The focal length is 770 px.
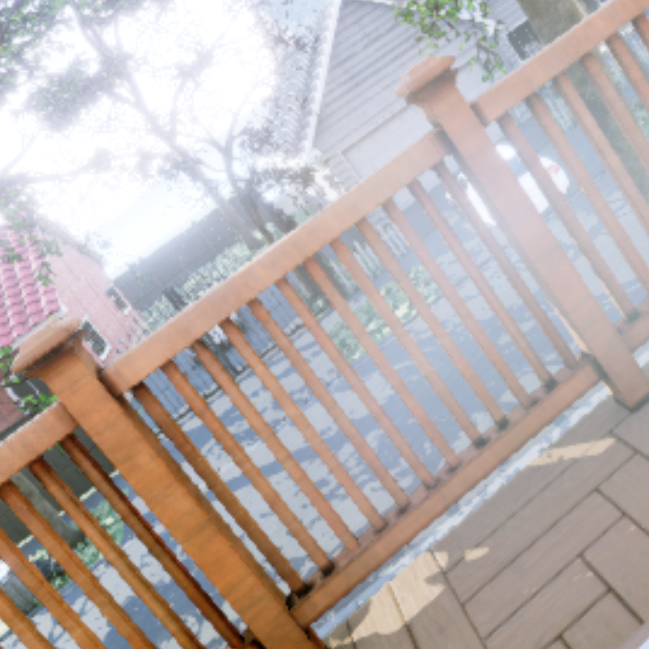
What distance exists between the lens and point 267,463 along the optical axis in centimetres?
1516

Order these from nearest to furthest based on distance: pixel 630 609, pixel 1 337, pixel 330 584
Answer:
pixel 630 609 < pixel 330 584 < pixel 1 337

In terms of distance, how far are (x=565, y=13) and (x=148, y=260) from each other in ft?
123

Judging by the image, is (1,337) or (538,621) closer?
(538,621)

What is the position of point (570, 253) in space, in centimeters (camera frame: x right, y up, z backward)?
(458, 136, -1392)

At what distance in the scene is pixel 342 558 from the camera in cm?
213

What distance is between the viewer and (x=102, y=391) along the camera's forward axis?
1.90 metres

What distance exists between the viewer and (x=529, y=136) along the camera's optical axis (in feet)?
69.4

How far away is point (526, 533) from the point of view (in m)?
2.04

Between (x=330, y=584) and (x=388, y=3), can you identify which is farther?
(x=388, y=3)

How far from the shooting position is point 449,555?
219 cm

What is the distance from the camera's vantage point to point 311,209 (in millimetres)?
37316

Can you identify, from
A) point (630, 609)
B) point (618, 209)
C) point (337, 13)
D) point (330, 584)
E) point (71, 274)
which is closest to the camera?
point (630, 609)

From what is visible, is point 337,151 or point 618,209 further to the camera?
point 337,151

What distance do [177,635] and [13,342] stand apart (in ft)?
78.6

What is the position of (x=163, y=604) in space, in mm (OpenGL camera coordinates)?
(-368, -641, -2072)

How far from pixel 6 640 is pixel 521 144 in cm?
1698

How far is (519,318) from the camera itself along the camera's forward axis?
1309 centimetres

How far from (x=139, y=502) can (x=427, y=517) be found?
1654cm

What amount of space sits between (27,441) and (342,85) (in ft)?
67.0

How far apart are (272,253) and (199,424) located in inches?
709

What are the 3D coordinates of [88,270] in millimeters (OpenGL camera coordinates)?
(-9219, 2464, -32201)

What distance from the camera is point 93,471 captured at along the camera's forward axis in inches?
77.6
